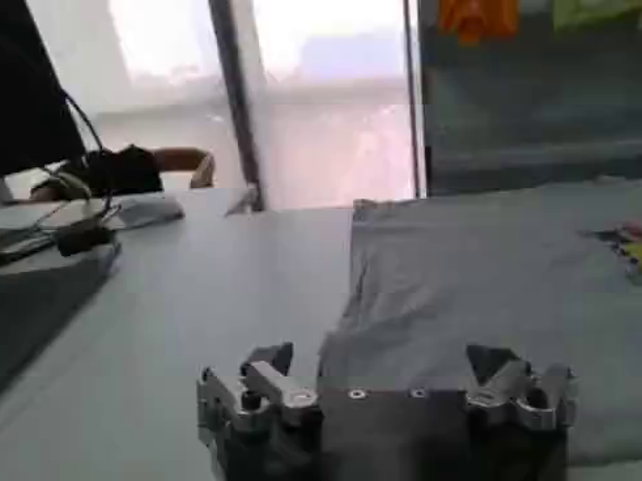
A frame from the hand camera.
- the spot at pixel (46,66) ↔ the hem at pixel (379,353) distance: 87.4 centimeters
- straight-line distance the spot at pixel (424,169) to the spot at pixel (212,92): 110.7 centimeters
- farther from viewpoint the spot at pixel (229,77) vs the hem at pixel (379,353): the spot at pixel (229,77)
